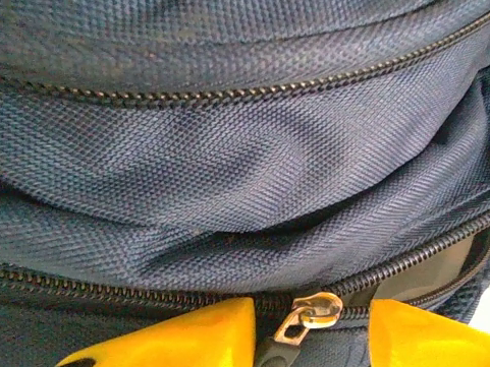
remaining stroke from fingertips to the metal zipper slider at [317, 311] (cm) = 0.6
